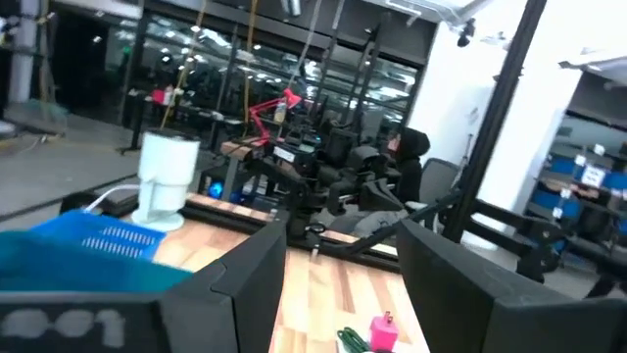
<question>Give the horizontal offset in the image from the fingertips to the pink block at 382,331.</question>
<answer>8.0 cm to the right.</answer>
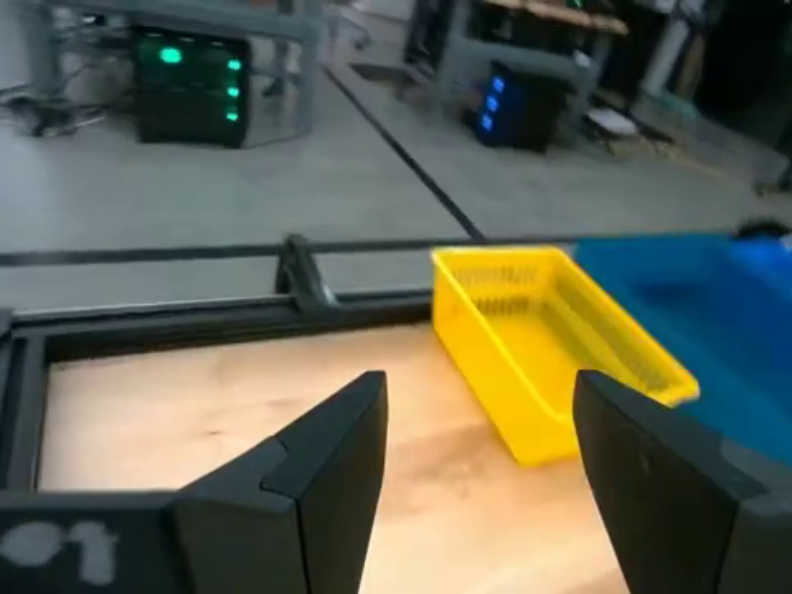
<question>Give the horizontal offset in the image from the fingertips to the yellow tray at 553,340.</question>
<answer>7.6 cm to the right.</answer>
